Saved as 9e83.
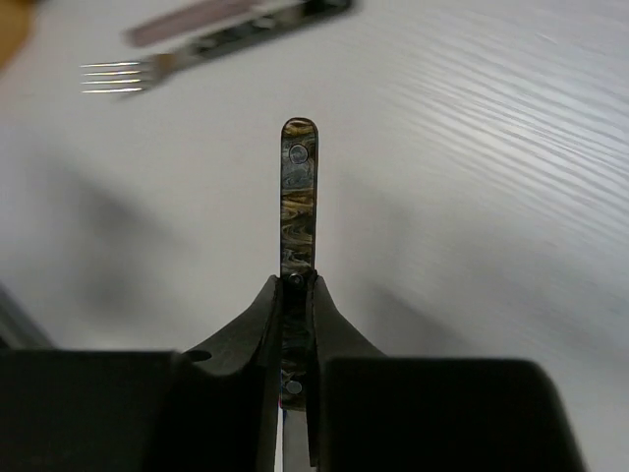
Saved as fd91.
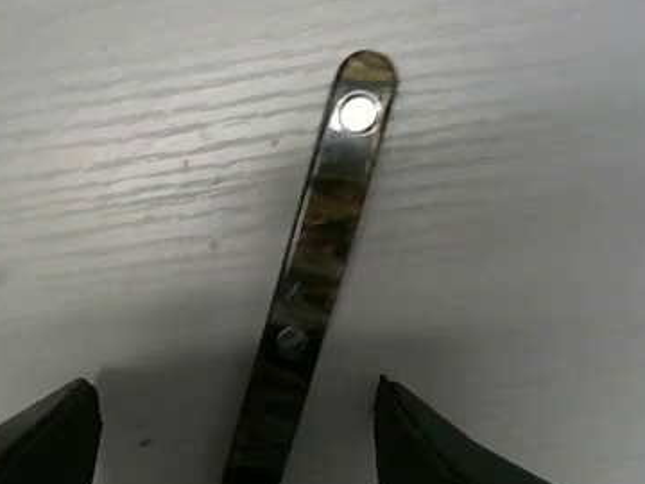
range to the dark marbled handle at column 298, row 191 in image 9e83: 13.6 centimetres
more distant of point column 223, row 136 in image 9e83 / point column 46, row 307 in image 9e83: Point column 46, row 307 in image 9e83
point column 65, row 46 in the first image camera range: 34.2 centimetres
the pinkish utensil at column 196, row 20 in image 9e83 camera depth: 26.7 centimetres
